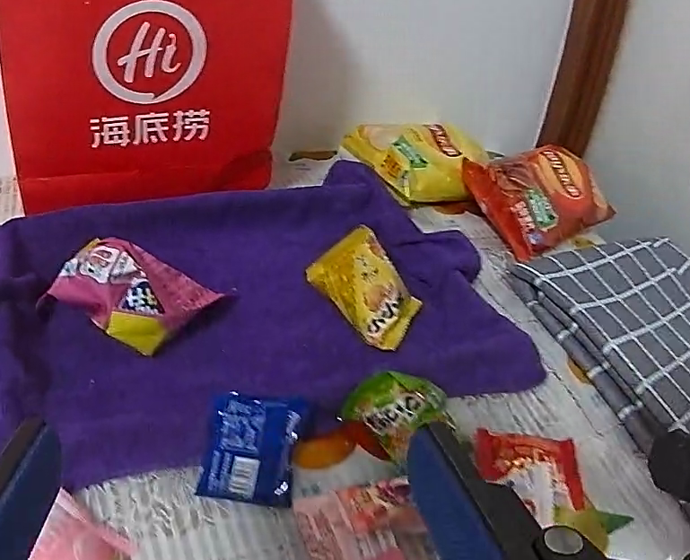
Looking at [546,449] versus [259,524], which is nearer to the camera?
[259,524]

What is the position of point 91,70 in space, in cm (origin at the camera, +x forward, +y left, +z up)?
(34.8, 17.9, 15.5)

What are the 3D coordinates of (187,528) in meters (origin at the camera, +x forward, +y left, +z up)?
(0.259, 0.078, -0.131)

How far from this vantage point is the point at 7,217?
423mm

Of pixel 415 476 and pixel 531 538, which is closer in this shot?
pixel 531 538

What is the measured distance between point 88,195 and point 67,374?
17.5 centimetres

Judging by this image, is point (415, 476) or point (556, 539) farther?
point (415, 476)

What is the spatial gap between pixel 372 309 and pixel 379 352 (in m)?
0.031

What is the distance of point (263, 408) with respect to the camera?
0.923 ft

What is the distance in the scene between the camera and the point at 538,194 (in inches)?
21.03

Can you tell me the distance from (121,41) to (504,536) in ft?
1.261

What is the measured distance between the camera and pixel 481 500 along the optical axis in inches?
3.45

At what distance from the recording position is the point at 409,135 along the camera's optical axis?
561 mm

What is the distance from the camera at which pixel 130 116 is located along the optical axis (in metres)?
0.387

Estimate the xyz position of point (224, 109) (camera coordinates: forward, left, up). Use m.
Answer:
(0.420, 0.093, 0.137)

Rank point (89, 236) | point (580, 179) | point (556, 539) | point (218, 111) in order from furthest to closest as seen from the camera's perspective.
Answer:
point (580, 179), point (218, 111), point (89, 236), point (556, 539)

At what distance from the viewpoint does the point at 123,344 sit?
1.100 ft

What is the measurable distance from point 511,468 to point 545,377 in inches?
4.50

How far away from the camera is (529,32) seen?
25.86 inches

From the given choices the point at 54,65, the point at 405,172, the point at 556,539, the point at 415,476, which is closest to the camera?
the point at 556,539

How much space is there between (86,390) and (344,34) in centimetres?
44.5

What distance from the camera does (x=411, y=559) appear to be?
10.72 inches

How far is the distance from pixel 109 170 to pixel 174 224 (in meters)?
0.071
